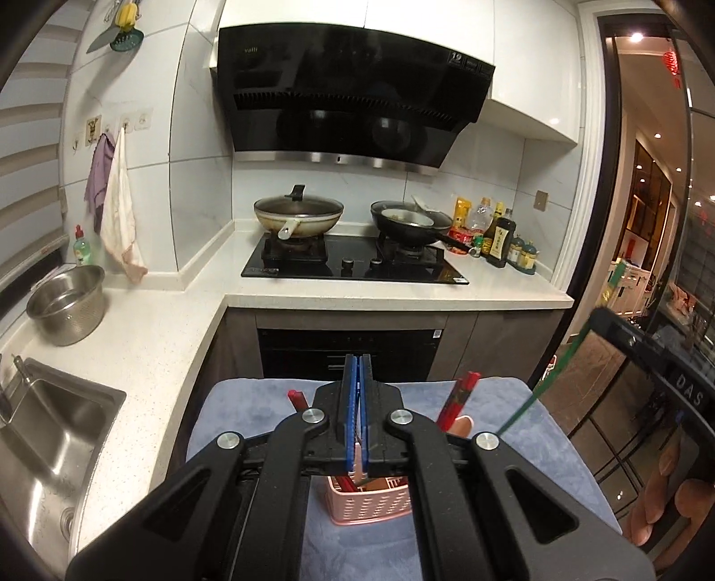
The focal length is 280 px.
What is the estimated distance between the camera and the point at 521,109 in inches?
27.76

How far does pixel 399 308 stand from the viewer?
0.787 metres

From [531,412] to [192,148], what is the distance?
3.609 ft

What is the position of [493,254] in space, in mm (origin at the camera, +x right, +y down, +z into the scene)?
(612, -161, 1132)

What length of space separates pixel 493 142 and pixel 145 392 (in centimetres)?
162.5

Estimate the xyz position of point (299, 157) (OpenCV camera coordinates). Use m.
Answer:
(-0.241, -0.547, 1.029)

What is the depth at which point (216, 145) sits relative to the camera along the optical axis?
0.803 meters

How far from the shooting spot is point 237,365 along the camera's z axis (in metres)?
0.820

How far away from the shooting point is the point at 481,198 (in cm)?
121.6

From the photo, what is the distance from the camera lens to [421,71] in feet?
2.118

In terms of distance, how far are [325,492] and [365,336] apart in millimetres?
543

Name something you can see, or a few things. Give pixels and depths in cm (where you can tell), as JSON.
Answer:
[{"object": "oven", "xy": [346, 348]}, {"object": "steel pot", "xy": [67, 304]}, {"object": "blue-grey cloth", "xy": [250, 415], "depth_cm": 43.1}, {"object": "steel sink", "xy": [48, 447]}, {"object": "pink slotted basket", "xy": [370, 503], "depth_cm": 23.7}, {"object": "black hob", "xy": [352, 264], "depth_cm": 87.0}]

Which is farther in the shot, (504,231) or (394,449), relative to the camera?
(504,231)

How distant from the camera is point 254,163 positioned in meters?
1.049

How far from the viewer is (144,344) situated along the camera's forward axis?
45.5 cm

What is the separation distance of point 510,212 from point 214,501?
129.8cm

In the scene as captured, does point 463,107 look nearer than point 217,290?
No

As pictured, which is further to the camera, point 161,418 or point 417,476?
point 161,418
